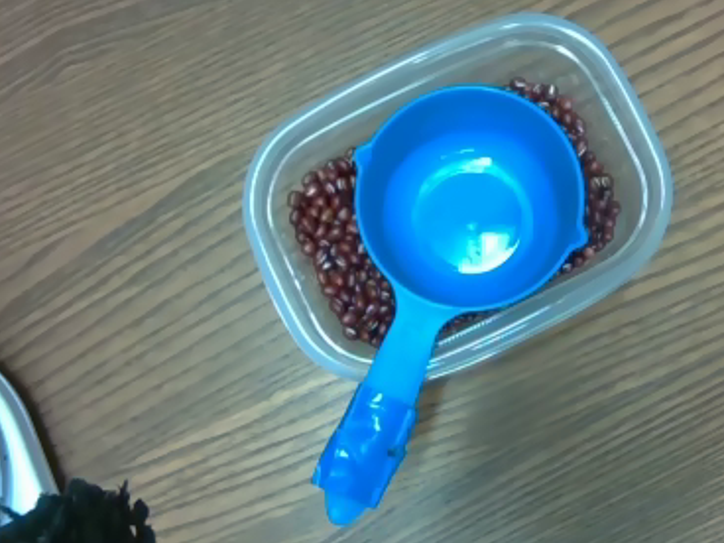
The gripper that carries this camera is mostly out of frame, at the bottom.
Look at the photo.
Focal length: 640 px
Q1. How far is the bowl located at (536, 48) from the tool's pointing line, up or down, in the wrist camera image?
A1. Up by 5.4 cm

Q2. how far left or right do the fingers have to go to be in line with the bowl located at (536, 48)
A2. Right by 3.5 cm

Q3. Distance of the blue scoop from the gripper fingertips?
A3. 19.2 cm

